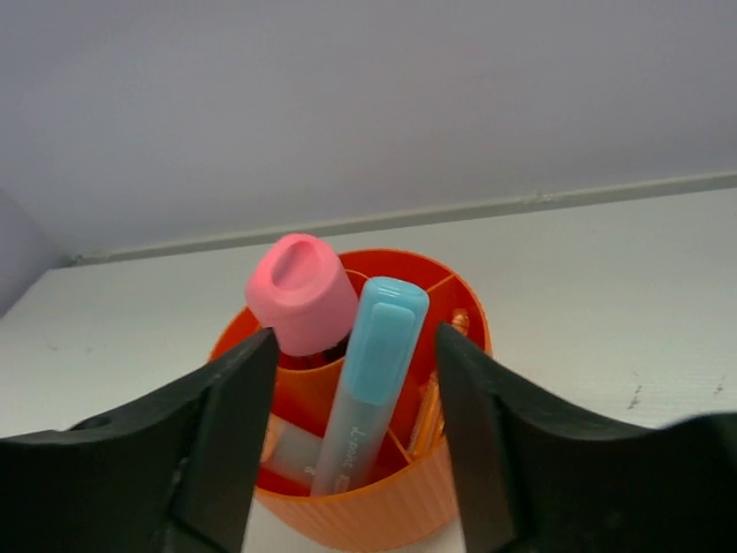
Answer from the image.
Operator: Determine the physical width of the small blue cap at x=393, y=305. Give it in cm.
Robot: 2 cm
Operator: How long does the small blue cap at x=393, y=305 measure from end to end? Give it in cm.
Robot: 5 cm
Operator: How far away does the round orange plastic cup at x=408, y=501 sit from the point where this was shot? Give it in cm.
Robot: 19 cm
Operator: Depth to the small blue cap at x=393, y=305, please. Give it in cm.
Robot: 15 cm
